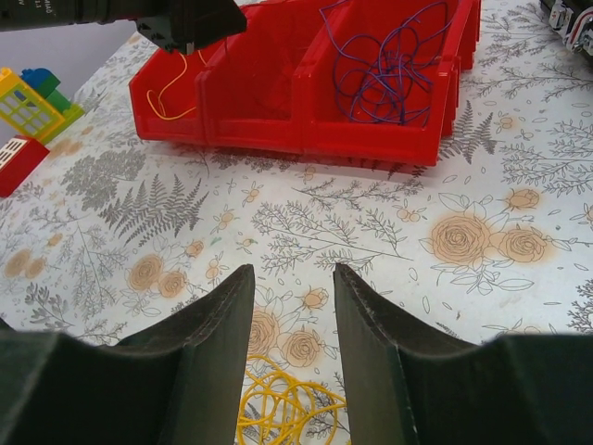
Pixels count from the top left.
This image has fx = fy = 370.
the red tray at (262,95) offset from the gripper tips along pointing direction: 32 centimeters
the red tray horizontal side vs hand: left
